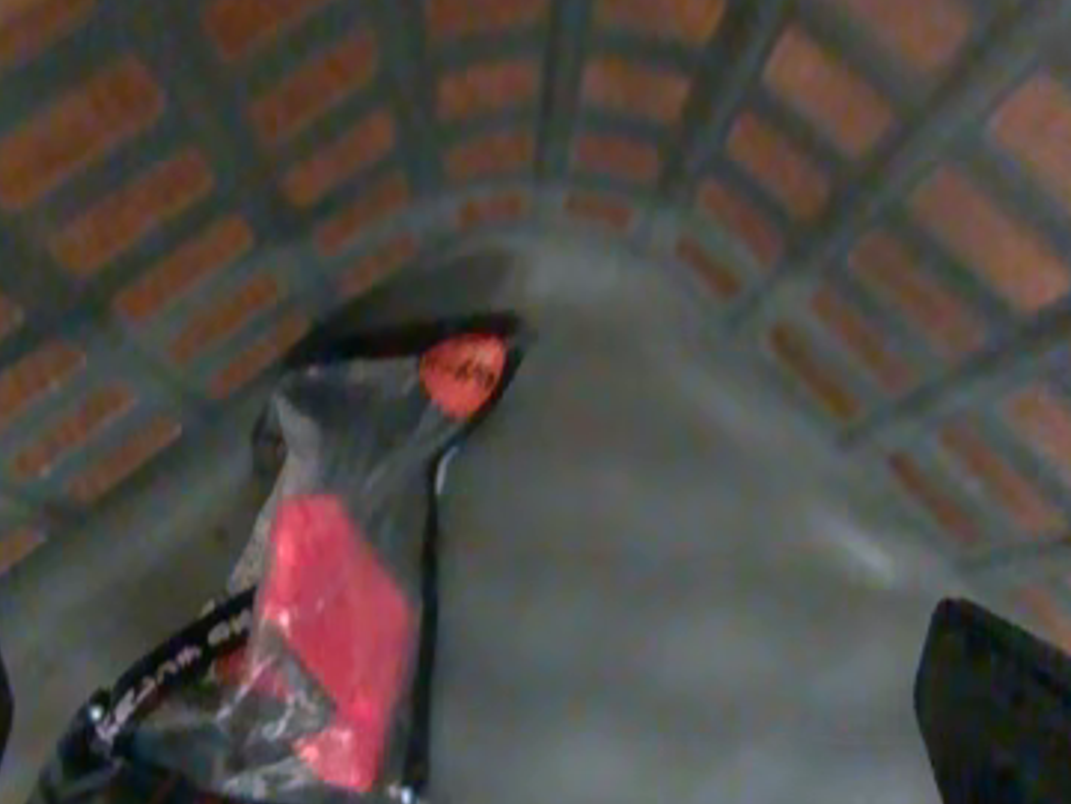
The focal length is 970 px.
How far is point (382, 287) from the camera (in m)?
0.22
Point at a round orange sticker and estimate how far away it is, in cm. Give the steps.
Location: (462, 364)
Opposite edges: (462, 335), (462, 418)
Size in pixels = 418 - 335 = 83 px
Real size: about 1.7 cm
Distance = focal length * real size / size in pixels = 970 * 1.7 / 83 = 19.9 cm
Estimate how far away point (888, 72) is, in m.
0.14
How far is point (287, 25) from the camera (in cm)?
13.9
